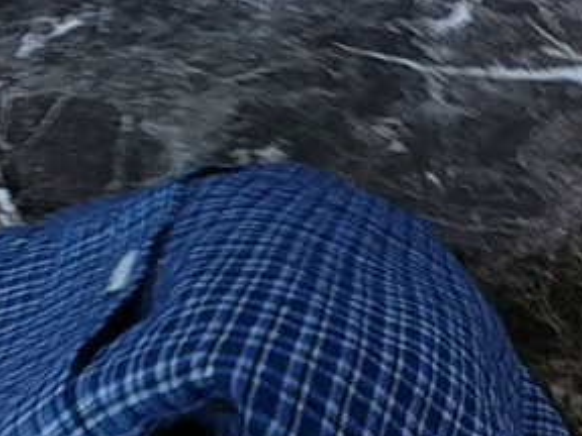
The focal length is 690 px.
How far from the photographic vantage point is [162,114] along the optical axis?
33.8 cm

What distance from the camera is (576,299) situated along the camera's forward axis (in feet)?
0.845

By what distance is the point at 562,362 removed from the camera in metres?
0.253

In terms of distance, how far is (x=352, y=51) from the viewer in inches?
12.49

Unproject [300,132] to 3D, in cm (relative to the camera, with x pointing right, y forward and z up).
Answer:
(0.4, 31.3, 3.9)

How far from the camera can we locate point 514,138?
11.16 inches

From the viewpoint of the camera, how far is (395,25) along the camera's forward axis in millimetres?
315

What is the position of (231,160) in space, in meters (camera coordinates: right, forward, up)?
(-0.028, 0.320, 0.027)

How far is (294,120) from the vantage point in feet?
1.037

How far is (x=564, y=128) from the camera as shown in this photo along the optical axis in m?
0.278

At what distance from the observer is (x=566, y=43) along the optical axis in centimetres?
28.8

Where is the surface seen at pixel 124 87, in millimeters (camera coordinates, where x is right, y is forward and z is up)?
(-87, 350, 68)

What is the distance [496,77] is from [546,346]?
0.390ft
